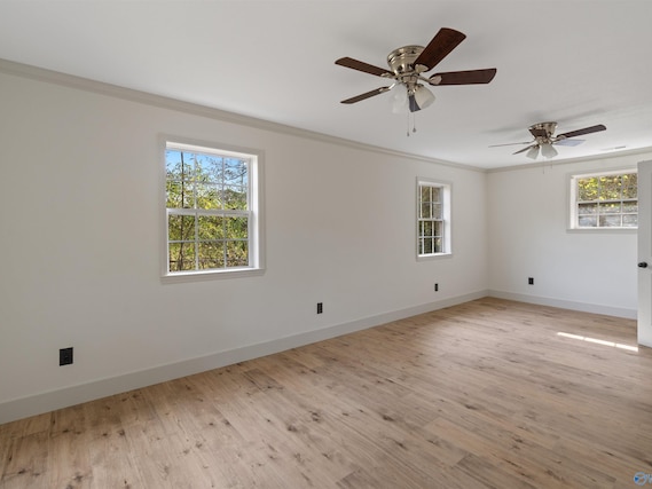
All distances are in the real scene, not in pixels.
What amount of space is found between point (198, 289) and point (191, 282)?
94 mm

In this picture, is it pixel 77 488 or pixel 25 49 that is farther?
pixel 25 49

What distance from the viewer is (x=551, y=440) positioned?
82.7 inches

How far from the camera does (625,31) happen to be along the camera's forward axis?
195 centimetres

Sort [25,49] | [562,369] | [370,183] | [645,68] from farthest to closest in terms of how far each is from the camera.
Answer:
[370,183]
[562,369]
[645,68]
[25,49]

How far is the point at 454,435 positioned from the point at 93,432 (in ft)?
7.72

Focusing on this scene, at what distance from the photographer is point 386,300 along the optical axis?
472 centimetres

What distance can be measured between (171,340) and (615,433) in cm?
332

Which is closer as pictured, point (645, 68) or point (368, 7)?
point (368, 7)

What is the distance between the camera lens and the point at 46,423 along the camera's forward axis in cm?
220

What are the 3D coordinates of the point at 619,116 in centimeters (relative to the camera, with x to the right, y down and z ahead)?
(292, -128, 340)

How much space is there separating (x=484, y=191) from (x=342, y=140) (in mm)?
3690

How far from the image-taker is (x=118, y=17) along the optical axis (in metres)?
1.72

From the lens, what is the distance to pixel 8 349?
219cm

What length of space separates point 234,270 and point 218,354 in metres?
0.81

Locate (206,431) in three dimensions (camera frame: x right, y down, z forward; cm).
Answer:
(-80, 124, 216)

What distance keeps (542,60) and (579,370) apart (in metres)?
2.72

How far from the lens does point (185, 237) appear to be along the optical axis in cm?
307

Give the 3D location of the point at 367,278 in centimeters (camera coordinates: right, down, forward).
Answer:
(55, 46, 447)

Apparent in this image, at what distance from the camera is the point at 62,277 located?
2.37 metres

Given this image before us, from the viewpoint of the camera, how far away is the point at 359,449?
200 centimetres

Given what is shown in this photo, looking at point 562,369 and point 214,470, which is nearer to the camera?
point 214,470

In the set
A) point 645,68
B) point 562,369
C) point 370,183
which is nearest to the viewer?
point 645,68
